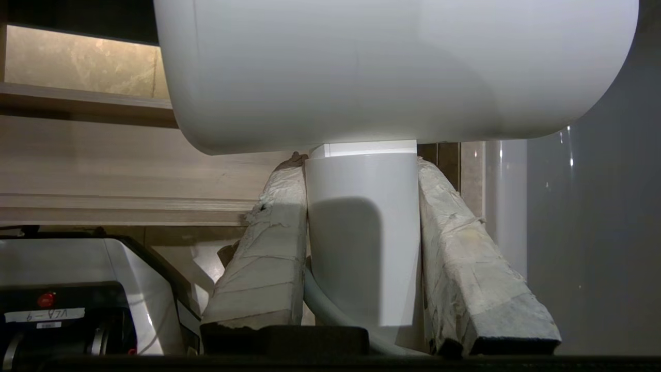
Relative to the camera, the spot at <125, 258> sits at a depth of 68.1 cm.
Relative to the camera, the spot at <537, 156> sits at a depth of 52.7 cm.
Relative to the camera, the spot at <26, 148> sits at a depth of 61.8 cm.
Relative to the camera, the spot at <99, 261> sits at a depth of 67.0 cm.
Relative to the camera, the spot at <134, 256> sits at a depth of 69.1 cm.
